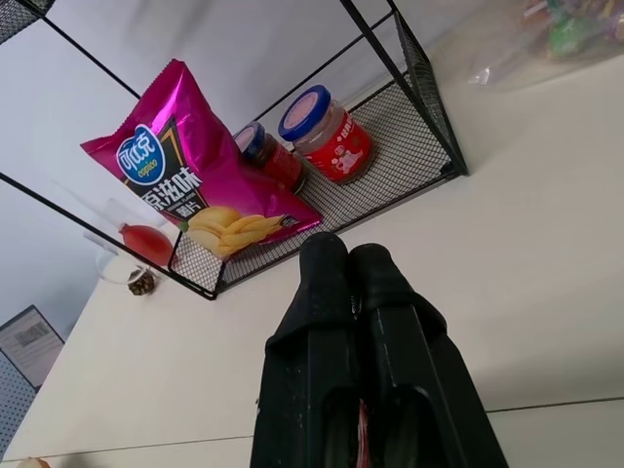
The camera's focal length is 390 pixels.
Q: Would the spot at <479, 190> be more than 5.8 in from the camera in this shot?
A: Yes.
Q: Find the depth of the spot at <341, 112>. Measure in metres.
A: Looks like 0.340 m.
